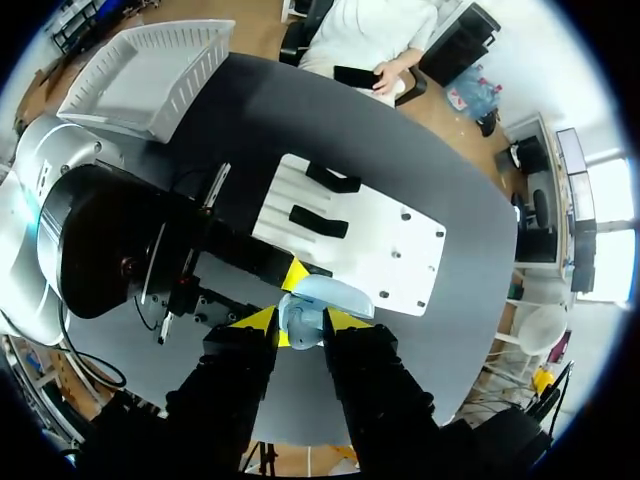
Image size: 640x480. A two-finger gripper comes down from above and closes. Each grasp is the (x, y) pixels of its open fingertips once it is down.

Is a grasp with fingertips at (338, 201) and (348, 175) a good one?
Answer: Yes

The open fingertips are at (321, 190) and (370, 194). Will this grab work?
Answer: No

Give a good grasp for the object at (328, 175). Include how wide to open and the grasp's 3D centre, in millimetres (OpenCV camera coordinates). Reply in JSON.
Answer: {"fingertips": [[326, 196], [336, 169]], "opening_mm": 41, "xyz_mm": [30, -67, 271]}

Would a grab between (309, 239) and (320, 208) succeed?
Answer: No

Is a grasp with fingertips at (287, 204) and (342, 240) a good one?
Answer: Yes

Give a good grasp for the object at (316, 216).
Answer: [[288, 199], [340, 245]]

